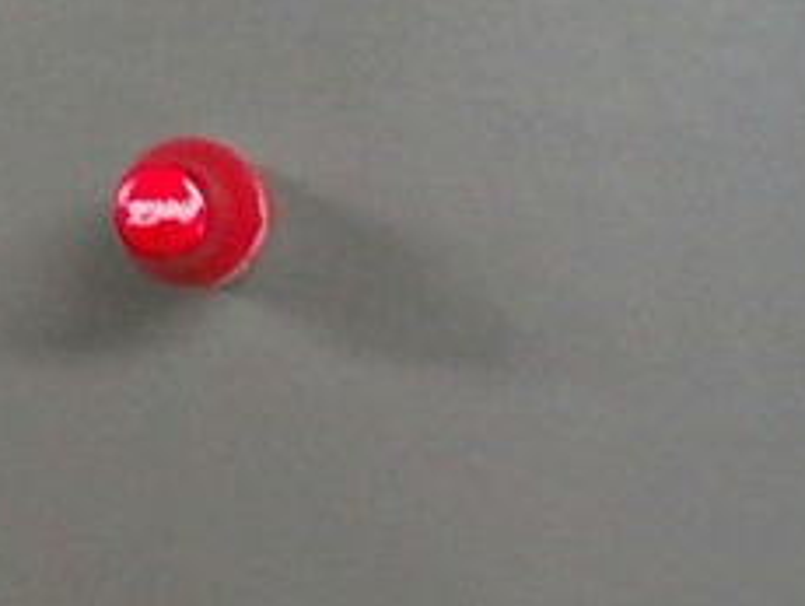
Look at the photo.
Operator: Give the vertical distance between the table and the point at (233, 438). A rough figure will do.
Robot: roughly 0 centimetres
